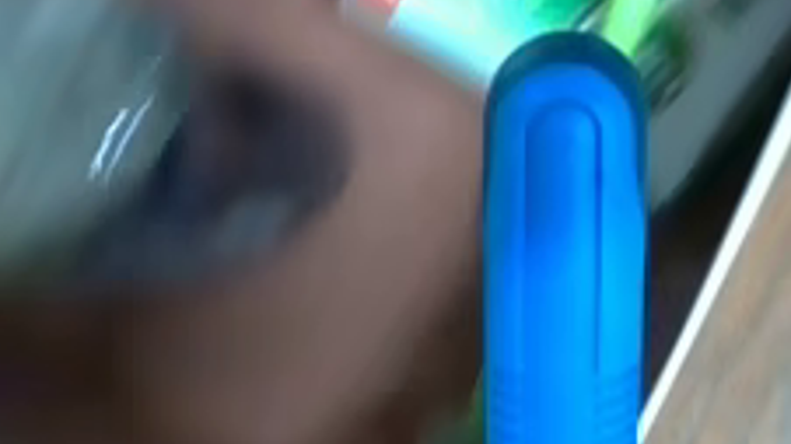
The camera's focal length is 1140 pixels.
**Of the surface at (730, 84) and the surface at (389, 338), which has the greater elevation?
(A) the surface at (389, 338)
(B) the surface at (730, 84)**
(B)

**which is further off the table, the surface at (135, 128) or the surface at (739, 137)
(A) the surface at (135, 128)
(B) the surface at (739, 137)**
(A)

